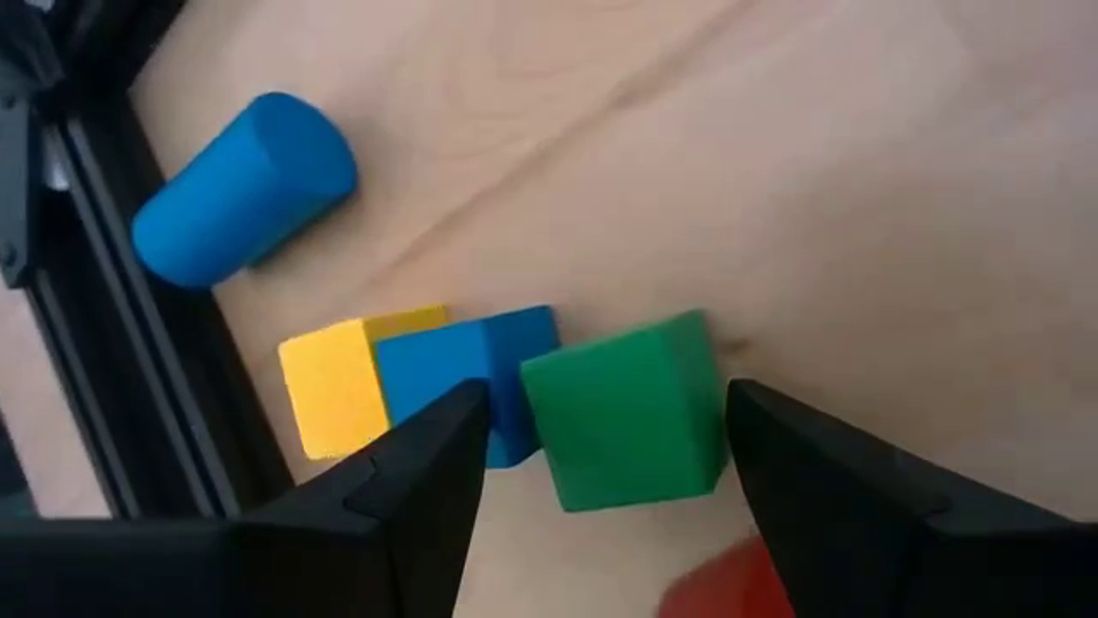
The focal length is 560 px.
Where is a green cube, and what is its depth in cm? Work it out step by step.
Location: (623, 392)
Endpoints: (610, 339), (657, 500)
Apparent size = sqrt((657 - 610)^2 + (500 - 339)^2) = 168 px
True size ≈ 2.9 cm
Depth = focal length * true size / apparent size = 560 * 2.9 / 168 = 9.7 cm
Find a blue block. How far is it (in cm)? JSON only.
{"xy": [477, 349], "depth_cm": 10.6}
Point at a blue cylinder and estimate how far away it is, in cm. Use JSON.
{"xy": [271, 174], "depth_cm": 13.2}
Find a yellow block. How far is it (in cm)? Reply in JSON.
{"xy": [330, 371], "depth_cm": 12.6}
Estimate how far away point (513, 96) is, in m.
0.127
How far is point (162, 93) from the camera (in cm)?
18.4
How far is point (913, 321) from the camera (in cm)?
9.8
